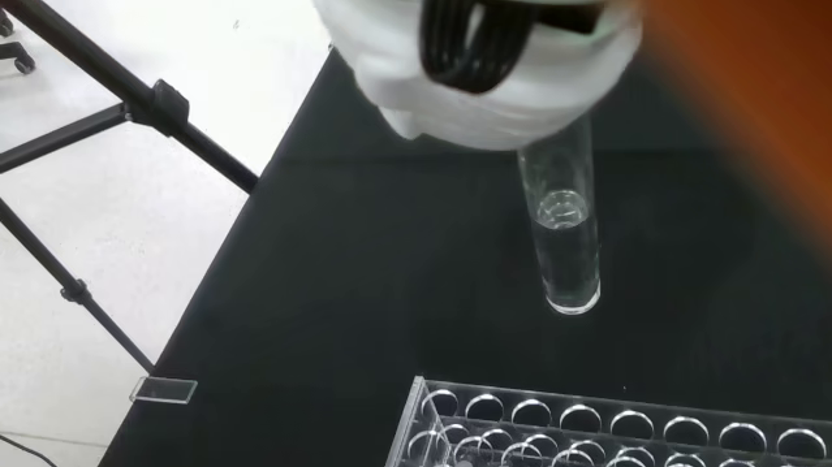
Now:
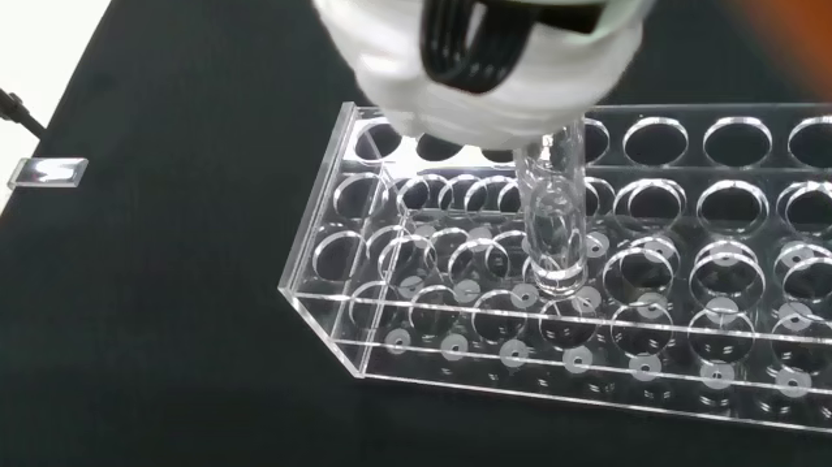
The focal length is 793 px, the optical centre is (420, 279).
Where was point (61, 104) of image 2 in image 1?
[175, 335]
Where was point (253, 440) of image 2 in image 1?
out of view
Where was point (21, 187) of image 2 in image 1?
[140, 401]
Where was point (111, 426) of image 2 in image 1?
out of view
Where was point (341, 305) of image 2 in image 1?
out of view
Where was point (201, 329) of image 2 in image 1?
out of view
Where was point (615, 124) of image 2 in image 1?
[606, 413]
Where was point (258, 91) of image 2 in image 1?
[335, 339]
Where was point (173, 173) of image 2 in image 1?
[266, 400]
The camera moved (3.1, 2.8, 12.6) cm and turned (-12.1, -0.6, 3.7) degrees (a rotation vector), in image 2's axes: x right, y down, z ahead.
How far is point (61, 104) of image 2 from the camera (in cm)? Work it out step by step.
Same point in image 1: (175, 335)
Lens distortion: small
With the camera's turn undone = (175, 335) rotated by (12.1, 0.6, -3.7) degrees = (182, 182)
Parallax in x = 182 − 61 = 121 px
Pixels from centre = 182 − 420 = -238 px
Depth = (focal length × move right − pixels from centre × move ahead) / parallax = (793 × 3.1 − (-238) × 12.6) / 121 = (2458.3 − (-2998.8)) / 121 = 5457.1 / 121 = 45.1 cm
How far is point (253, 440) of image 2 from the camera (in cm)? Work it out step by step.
Same point in image 1: out of view, so can't triangulate
Depth by eye ≈ 31.8 cm
